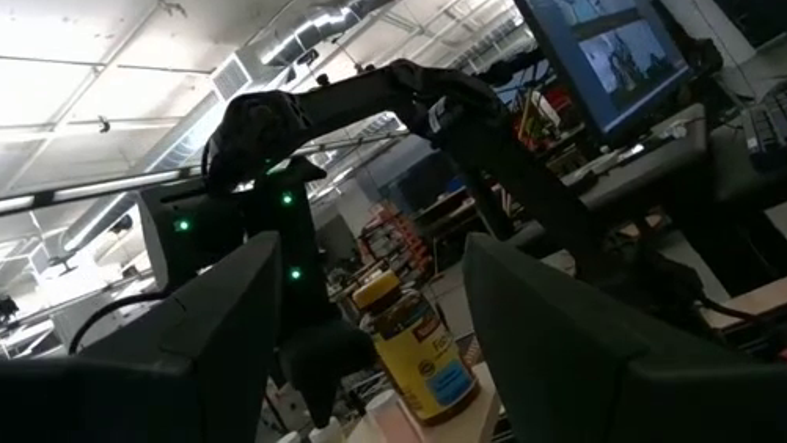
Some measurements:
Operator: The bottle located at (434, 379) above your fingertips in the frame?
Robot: No.
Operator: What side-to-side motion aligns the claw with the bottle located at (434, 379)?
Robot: Something like 8.4 cm right.
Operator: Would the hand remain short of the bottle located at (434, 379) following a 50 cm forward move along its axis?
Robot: No
